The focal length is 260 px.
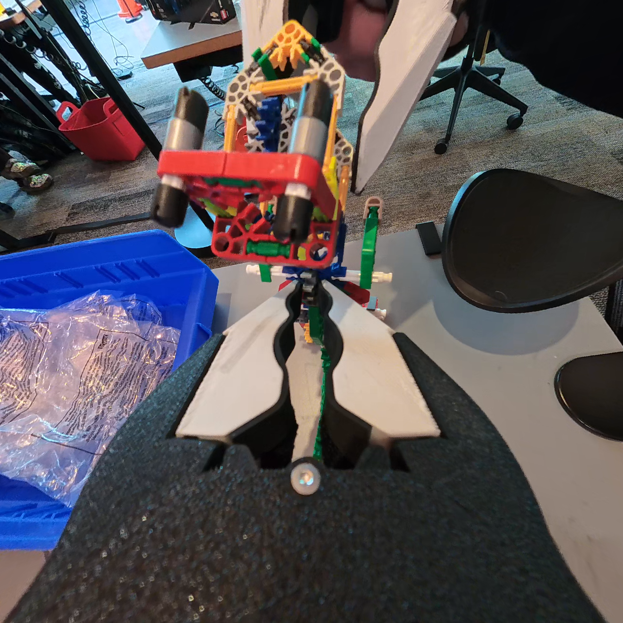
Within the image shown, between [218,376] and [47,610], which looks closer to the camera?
[47,610]

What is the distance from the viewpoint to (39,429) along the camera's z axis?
0.684 feet

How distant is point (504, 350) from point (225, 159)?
0.853 ft

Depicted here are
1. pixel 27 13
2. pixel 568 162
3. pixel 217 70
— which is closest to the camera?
pixel 568 162

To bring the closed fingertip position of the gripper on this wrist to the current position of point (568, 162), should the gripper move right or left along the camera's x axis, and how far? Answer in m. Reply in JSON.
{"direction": "right", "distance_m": 1.176}

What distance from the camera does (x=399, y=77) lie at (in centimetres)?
9.9

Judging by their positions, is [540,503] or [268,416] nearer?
[268,416]

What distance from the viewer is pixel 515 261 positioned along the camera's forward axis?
18.2 cm

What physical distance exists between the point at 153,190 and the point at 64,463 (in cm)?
195.2

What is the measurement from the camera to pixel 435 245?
0.28 meters

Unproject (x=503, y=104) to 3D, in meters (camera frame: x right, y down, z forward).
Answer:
(1.068, -1.149, 1.454)

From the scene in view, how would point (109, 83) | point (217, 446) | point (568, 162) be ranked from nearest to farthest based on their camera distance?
point (217, 446)
point (109, 83)
point (568, 162)

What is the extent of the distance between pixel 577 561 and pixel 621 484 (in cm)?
6.0

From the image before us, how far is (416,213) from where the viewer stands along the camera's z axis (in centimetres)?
122.4

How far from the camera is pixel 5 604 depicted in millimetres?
209

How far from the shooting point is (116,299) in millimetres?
277

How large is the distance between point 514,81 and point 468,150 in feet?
2.16

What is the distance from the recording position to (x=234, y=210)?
0.09m

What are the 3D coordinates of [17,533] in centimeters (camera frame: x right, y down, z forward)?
(-16.0, 12.1, 14.2)

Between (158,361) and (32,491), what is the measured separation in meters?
0.16

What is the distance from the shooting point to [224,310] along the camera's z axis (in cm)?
30.2

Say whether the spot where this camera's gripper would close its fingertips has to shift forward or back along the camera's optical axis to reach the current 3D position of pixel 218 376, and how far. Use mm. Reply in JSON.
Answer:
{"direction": "back", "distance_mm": 73}

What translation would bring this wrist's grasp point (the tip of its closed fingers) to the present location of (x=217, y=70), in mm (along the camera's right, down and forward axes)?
(-829, -2100, 2147)

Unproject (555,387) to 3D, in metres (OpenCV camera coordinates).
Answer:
(0.194, 0.061, 0.208)

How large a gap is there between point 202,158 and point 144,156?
247.3 cm

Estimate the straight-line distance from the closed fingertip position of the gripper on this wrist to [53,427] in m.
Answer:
0.24

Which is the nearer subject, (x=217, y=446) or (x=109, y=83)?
(x=217, y=446)
